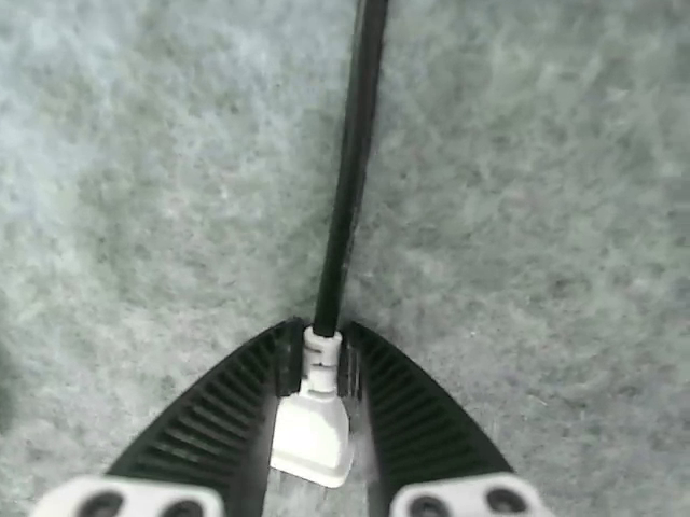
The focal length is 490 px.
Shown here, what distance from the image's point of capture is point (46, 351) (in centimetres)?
12.7

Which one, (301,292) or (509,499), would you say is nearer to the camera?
(509,499)

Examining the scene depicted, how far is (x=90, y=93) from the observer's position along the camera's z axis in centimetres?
9.9

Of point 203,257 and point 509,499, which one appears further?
point 203,257

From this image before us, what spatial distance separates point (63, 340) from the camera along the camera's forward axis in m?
0.125

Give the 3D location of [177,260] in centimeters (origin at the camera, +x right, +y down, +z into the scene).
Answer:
(-3.8, 0.1, 11.3)

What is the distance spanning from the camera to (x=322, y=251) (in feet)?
0.366

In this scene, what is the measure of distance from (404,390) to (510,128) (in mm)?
58

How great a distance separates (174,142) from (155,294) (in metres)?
0.038

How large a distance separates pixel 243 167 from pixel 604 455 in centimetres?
12.0

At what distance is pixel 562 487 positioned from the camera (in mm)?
136

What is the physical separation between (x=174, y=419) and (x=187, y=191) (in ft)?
0.154

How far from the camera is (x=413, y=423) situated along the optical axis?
0.306 ft

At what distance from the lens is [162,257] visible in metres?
0.113

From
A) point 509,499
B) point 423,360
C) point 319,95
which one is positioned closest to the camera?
point 509,499

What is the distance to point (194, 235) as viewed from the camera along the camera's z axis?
11.1 centimetres

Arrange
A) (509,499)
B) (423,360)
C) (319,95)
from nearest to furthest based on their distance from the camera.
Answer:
1. (509,499)
2. (319,95)
3. (423,360)

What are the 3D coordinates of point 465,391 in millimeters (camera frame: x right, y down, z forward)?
(32, 36, 128)

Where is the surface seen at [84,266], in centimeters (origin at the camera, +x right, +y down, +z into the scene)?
(-6.0, 0.3, 11.5)

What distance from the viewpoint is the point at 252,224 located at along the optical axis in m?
0.109

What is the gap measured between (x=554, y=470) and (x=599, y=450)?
0.043ft

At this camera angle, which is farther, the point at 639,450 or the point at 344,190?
the point at 639,450
